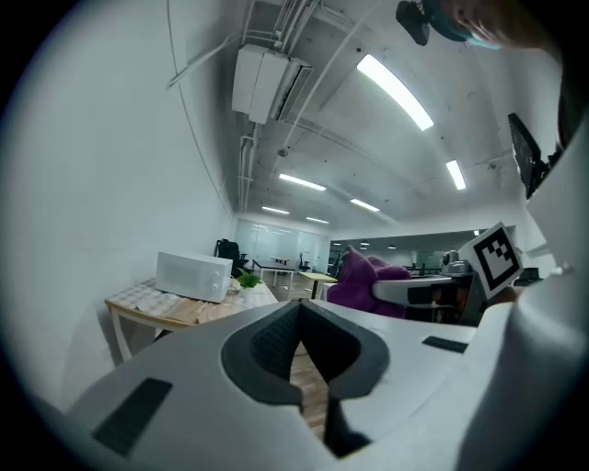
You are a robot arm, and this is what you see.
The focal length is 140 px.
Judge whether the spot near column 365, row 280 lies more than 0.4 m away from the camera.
no
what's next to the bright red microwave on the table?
the microwave is actually white, and there's something green and leafy-looking next to it.
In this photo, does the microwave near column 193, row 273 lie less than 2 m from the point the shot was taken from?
yes
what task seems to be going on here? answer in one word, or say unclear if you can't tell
unclear
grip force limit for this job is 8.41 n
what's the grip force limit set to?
the grip force limit is 8.41 n.
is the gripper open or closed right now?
it looks closed, with the dark fingertips meeting at the far end.
